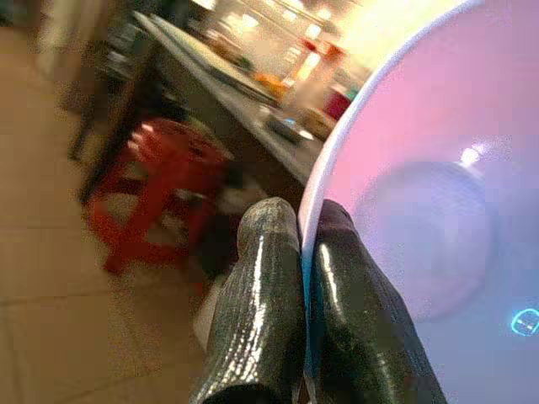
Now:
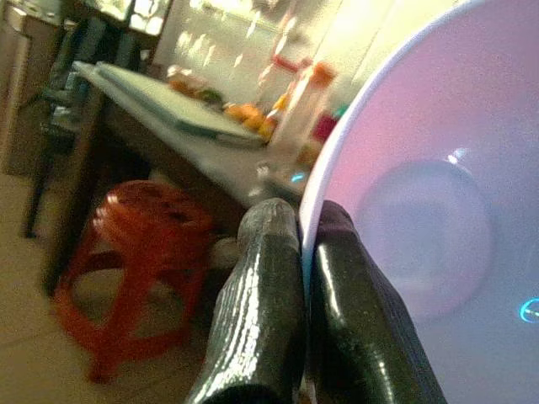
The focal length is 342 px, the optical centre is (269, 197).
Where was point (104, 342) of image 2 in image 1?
[122, 239]
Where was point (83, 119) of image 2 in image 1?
[138, 59]
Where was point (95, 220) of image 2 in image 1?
[131, 143]
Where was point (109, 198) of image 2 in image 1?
[146, 126]
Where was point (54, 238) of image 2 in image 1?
[96, 155]
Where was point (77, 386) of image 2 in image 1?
[95, 270]
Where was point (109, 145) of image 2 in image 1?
[153, 84]
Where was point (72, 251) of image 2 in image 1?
[109, 168]
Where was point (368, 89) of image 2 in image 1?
on the gripper
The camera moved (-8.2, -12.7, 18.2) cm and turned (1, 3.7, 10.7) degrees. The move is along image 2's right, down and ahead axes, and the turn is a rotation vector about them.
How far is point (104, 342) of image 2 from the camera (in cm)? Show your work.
Match in image 1: (122, 239)
Lens distortion: small
With the camera's turn undone = (122, 239) rotated by (-1, -3.7, -10.7) degrees = (106, 276)
Shift in y = 276 - 342 = -66 px
Pixels from centre = 276 - 197 = 79 px
Depth = (focal length * move down - pixels from centre * move ahead) / shift = (342 * (-12.7) - 79 * 18.2) / (-66) = (-4343.4 - 1437.8) / (-66) = -5781.2 / (-66) = 87.6 cm
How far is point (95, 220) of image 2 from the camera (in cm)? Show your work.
Match in image 1: (131, 143)
Lens distortion: small
With the camera's turn undone = (131, 143) rotated by (-1, -3.7, -10.7) degrees = (98, 177)
Shift in y = 177 - 220 = -43 px
Pixels from centre = 177 - 197 = -20 px
Depth = (focal length * move down - pixels from centre * move ahead) / shift = (342 * (-12.7) - (-20) * 18.2) / (-43) = (-4343.4 - (-364)) / (-43) = -3979.4 / (-43) = 92.5 cm
